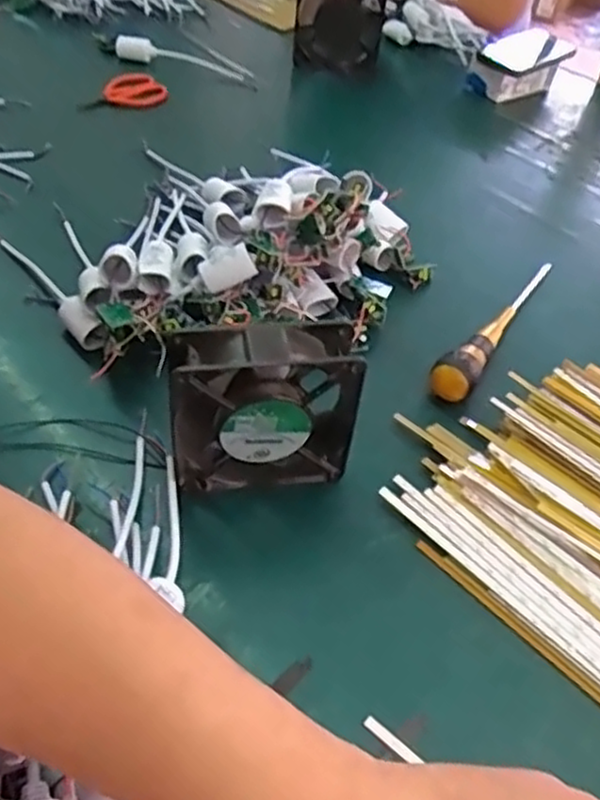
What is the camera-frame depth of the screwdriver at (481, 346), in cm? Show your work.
Edge pixels: (545, 263), (454, 403)
Real size across the view ≈ 14.7 cm
Size in the image = √((545 - 454)² + (403 - 263)²) = 167 px
Focal length ≈ 720 px
Depth = focal length · real size / size in the image = 720 · 14.7 / 167 = 63.4 cm
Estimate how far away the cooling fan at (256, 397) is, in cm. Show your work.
Edge pixels: (168, 407), (359, 407)
Real size across the view ≈ 12.6 cm
Size in the image = 359 - 168 = 191 px
Depth = focal length · real size / size in the image = 720 · 12.6 / 191 = 47.5 cm
